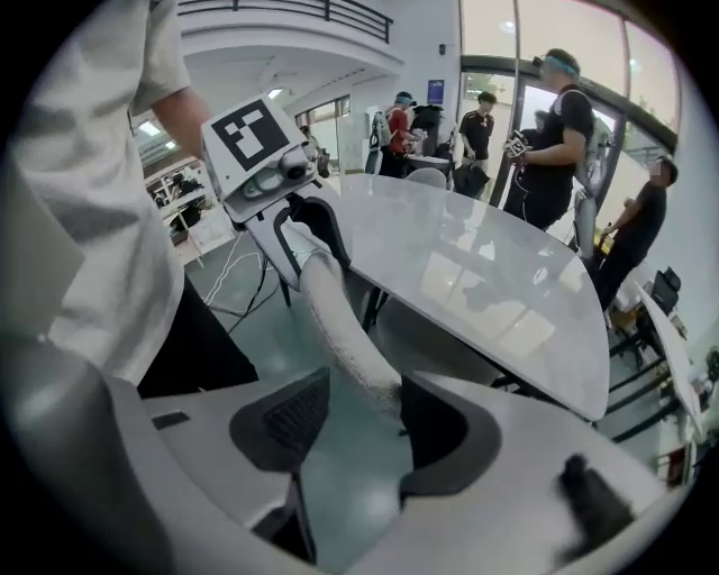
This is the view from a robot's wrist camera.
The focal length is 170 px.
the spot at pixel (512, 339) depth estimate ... 17.8 centimeters
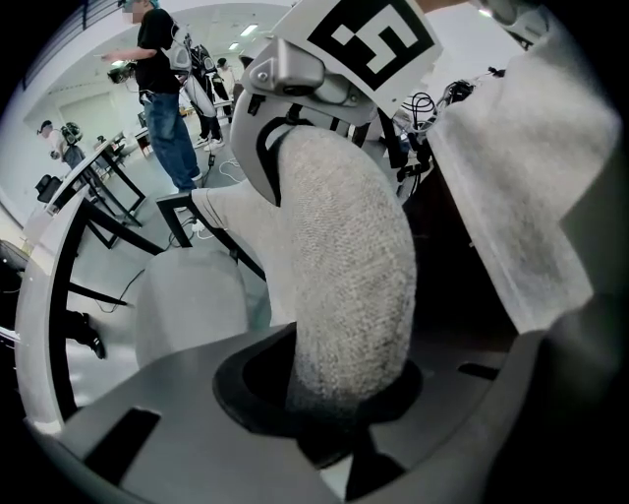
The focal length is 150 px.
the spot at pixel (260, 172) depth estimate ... 12.4 centimeters
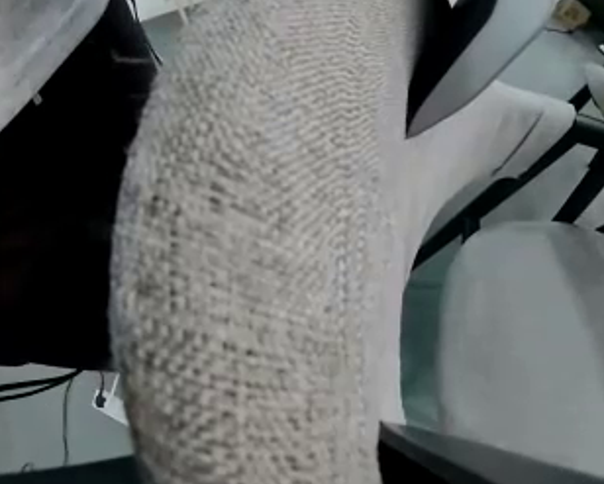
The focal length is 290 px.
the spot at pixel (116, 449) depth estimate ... 75.7 centimeters
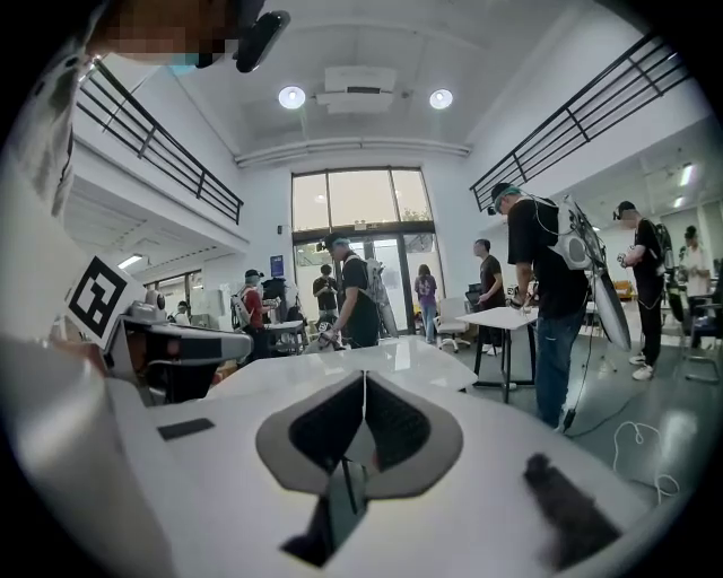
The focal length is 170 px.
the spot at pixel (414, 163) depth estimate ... 412.9 centimeters
